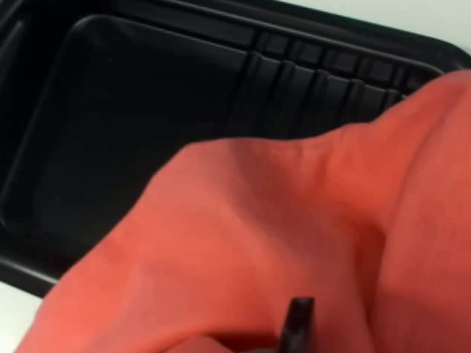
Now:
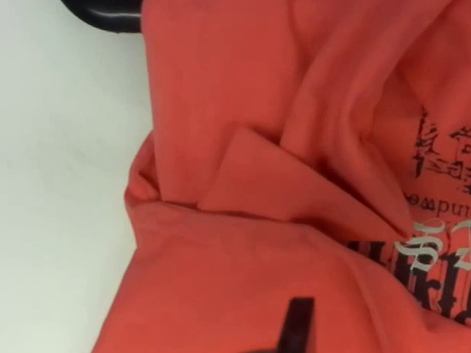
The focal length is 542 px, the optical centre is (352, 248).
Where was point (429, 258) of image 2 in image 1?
out of view
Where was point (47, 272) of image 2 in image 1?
out of view
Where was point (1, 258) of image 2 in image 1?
out of view
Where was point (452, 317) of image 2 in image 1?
out of view
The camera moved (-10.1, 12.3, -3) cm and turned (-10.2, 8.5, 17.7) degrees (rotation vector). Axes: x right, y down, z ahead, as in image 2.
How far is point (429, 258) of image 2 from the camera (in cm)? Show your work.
In image 1: out of view, so can't triangulate
Depth by eye ≈ 27.4 cm
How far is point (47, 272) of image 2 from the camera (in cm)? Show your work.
In image 1: out of view, so can't triangulate
Depth by eye ≈ 28.5 cm
